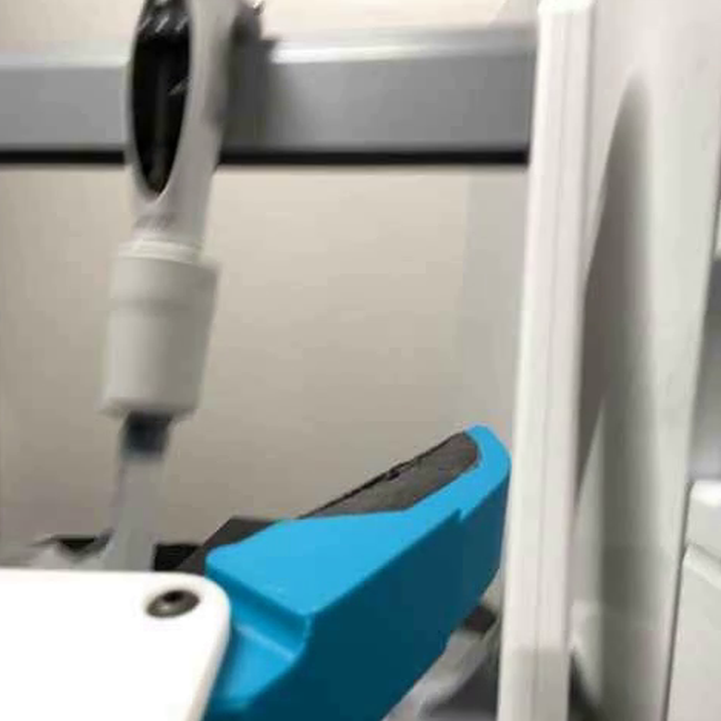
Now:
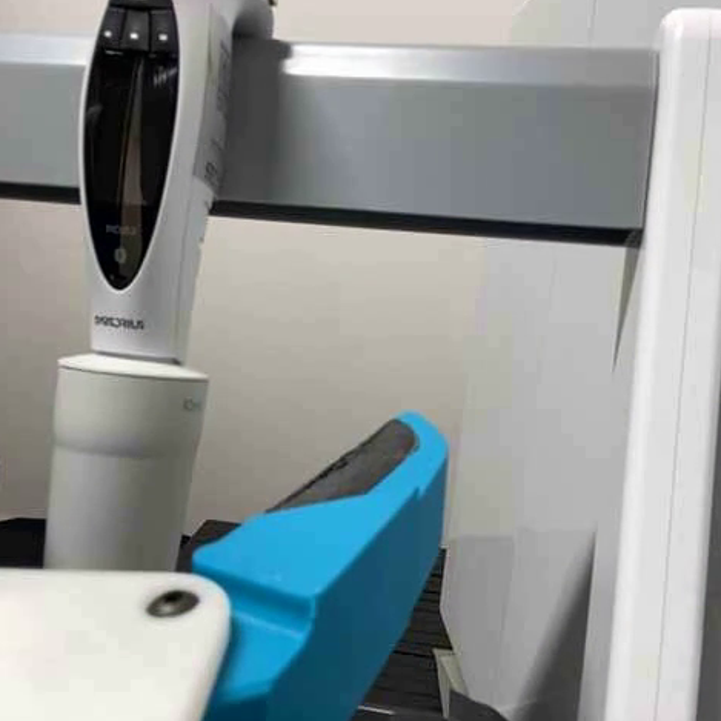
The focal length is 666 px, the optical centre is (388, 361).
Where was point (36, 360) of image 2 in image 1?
[74, 391]
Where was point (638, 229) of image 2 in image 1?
[526, 146]
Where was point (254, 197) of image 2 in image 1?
[248, 151]
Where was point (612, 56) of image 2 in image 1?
[504, 32]
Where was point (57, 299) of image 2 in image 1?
[93, 333]
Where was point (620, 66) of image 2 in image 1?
[509, 38]
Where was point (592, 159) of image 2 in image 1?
[493, 104]
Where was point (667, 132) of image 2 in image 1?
[542, 79]
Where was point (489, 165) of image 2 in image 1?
[419, 115]
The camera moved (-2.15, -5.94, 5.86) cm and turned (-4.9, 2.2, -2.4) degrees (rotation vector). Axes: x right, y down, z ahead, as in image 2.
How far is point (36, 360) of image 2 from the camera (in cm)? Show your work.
Same point in image 1: (74, 391)
Lens distortion: small
Without the rotation = (74, 391) rotated by (4.9, -2.2, 2.4) degrees = (42, 320)
Parallax in y = 320 - 360 = -40 px
Pixels from centre = 320 - 361 = -41 px
Depth = (focal length * move down - pixels from centre * move ahead) / parallax = (666 * (-5.94) - (-41) * 5.86) / (-40) = (-3956.04 - (-240.26)) / (-40) = -3715.78 / (-40) = 92.9 cm
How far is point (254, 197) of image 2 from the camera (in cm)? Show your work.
Same point in image 1: (248, 151)
Lens distortion: small
Without the rotation = (248, 151) rotated by (4.9, -2.2, 2.4) degrees = (227, 78)
Parallax in y = 78 - 197 = -119 px
Pixels from centre = 78 - 361 = -283 px
Depth = (focal length * move down - pixels from centre * move ahead) / parallax = (666 * (-5.94) - (-283) * 5.86) / (-119) = (-3956.04 - (-1658.38)) / (-119) = -2297.66 / (-119) = 19.3 cm
